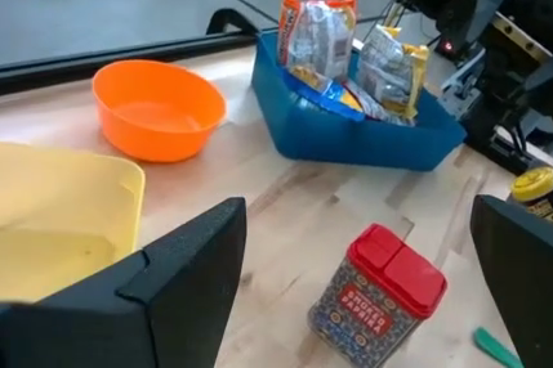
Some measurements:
Checking: how far is the red flip-top lid seen at x=395, y=266 from my camera right now? [inches] No need to be exact. Format: JSON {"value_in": 11}
the depth at the red-lidded spice tin seen at x=380, y=297? [inches] No need to be exact. Format: JSON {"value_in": 10}
